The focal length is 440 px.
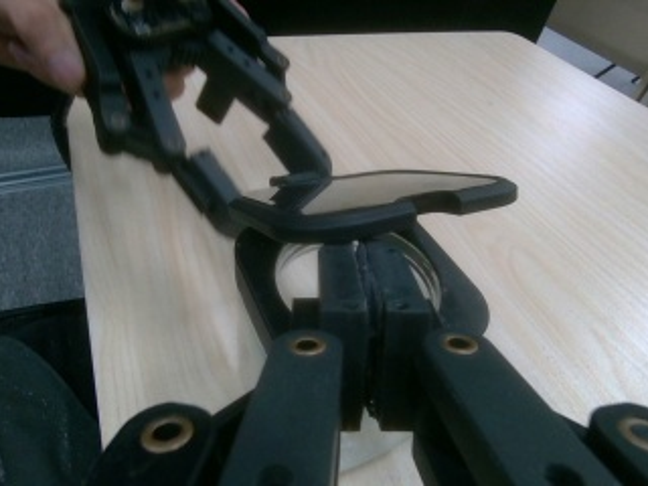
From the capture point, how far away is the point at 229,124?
0.36 meters

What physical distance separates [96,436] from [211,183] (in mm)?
181

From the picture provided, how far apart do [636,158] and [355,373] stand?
0.45 metres

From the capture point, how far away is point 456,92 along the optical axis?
1.514 ft

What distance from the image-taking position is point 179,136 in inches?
7.00

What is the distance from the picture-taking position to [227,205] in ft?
0.57

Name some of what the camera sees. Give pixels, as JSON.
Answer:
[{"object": "lid", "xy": [371, 199]}]

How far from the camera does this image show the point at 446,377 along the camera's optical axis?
0.06 m

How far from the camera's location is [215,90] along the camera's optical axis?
9.16 inches

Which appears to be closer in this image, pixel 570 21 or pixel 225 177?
pixel 225 177

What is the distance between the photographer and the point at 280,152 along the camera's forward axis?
22.8 centimetres

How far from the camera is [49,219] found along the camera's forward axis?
1.13 metres

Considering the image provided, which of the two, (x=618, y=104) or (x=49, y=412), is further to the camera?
(x=618, y=104)

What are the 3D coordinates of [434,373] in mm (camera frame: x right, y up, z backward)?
(16, -19, -65)

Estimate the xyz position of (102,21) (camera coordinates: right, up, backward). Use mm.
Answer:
(-91, 91, -178)

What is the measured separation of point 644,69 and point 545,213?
1501 mm

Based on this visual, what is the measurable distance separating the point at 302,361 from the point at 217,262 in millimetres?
199

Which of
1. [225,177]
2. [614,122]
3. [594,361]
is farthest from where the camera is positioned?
[614,122]
